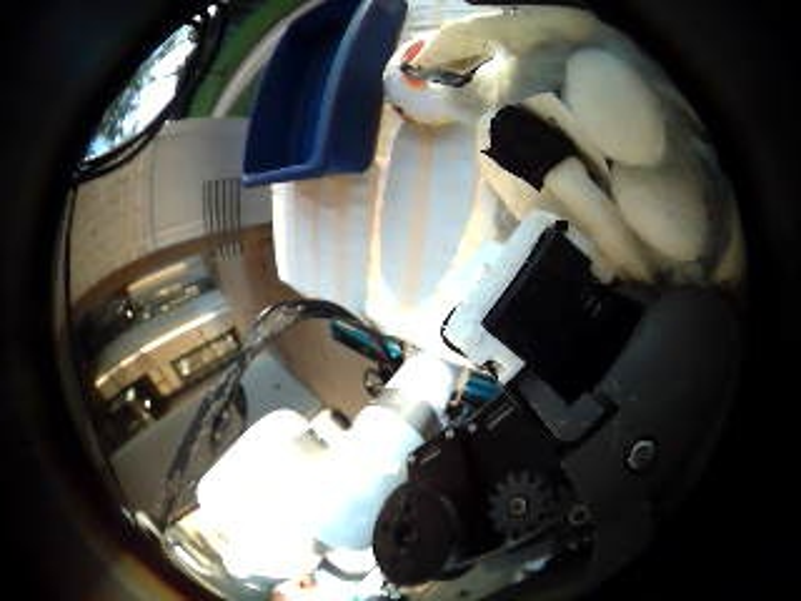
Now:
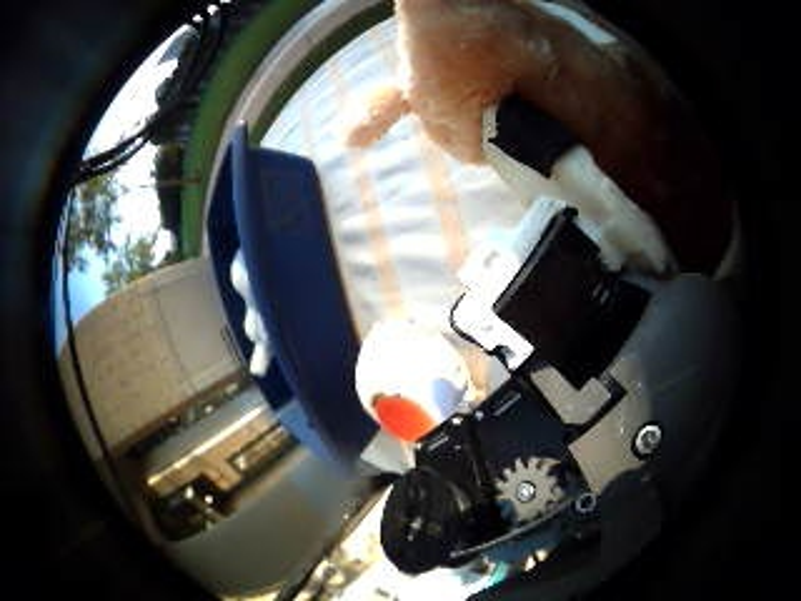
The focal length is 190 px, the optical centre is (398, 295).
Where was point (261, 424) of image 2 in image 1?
[211, 330]
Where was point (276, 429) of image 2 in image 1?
[225, 339]
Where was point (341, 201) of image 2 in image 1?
[419, 19]
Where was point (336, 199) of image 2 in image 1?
[415, 18]
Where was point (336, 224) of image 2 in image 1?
[409, 25]
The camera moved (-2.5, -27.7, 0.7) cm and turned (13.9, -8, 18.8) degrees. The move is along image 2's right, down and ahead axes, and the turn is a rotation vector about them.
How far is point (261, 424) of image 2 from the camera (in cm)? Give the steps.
Same point in image 1: (211, 330)
Lens distortion: too large to triangulate
Estimated depth ~ 379.1 cm
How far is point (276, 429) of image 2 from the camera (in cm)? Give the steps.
Same point in image 1: (225, 339)
Lens distortion: too large to triangulate
Estimated depth ~ 401.6 cm
